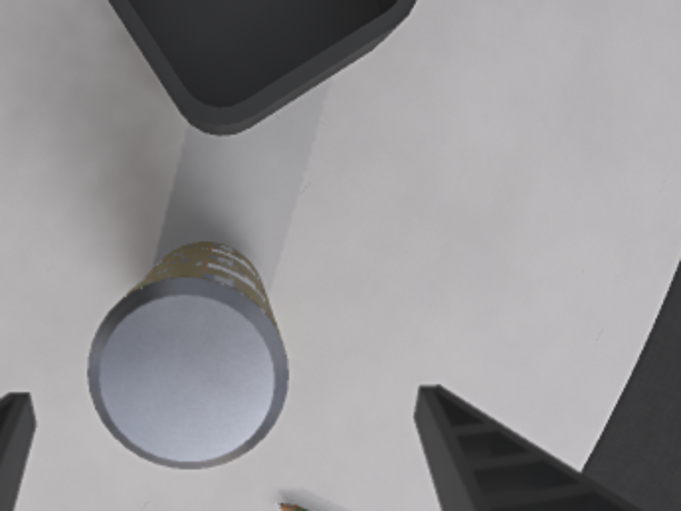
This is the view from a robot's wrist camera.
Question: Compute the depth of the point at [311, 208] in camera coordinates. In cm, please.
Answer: 30.5 cm.

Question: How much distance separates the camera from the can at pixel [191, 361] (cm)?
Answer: 16.9 cm.

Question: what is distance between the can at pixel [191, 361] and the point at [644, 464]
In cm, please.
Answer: 146.2 cm.

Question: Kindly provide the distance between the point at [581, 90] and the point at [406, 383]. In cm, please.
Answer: 16.5 cm.

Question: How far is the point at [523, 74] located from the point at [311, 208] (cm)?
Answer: 12.2 cm.

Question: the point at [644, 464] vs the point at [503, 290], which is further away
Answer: The point at [644, 464].

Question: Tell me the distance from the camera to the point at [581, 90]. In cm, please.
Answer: 32.1 cm.

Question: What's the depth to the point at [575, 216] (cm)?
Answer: 32.6 cm.

